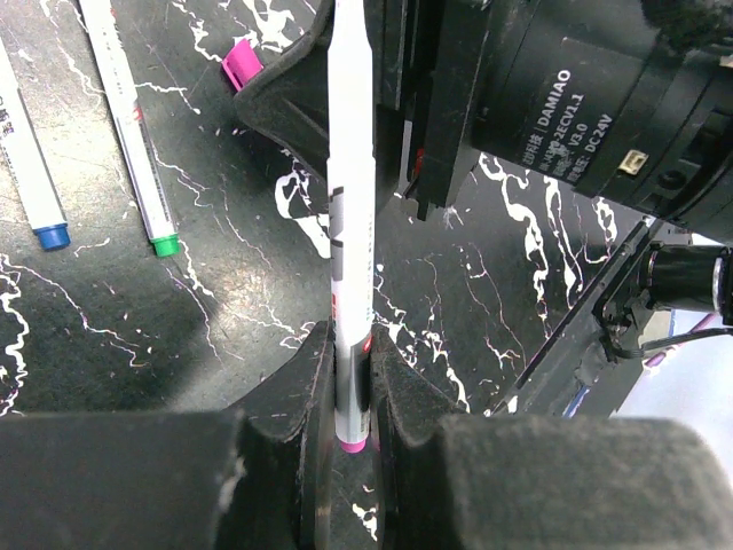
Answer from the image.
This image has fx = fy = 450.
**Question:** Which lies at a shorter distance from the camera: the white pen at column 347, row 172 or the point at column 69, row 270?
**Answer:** the white pen at column 347, row 172

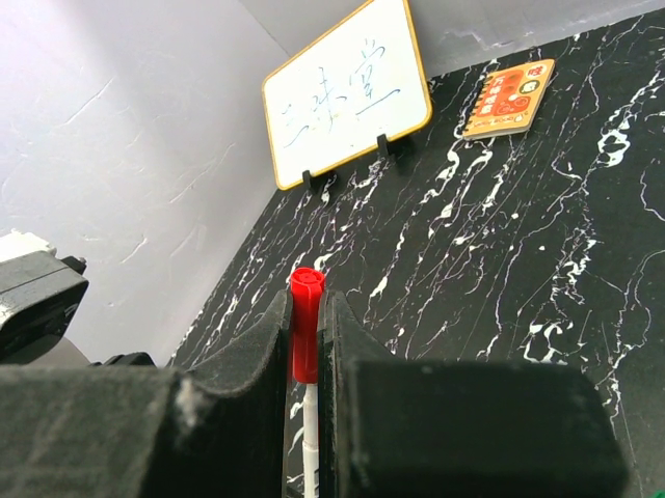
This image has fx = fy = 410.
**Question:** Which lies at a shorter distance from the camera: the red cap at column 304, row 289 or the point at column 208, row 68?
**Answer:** the red cap at column 304, row 289

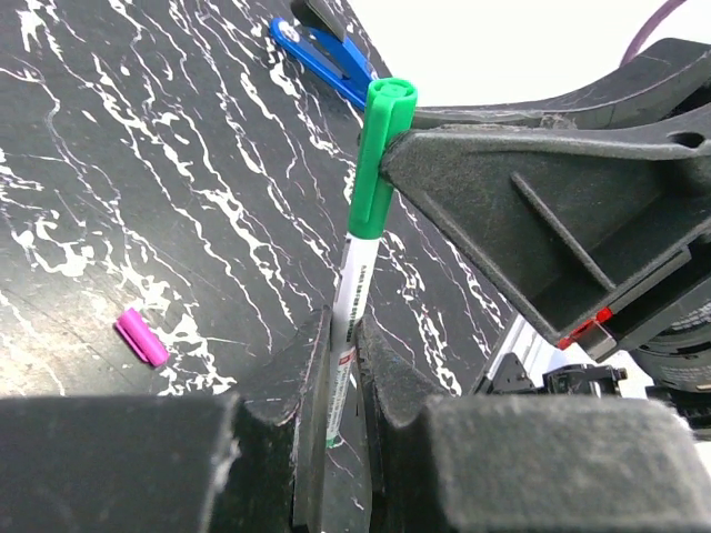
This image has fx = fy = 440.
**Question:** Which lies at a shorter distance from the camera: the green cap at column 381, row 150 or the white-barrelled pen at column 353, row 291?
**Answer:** the green cap

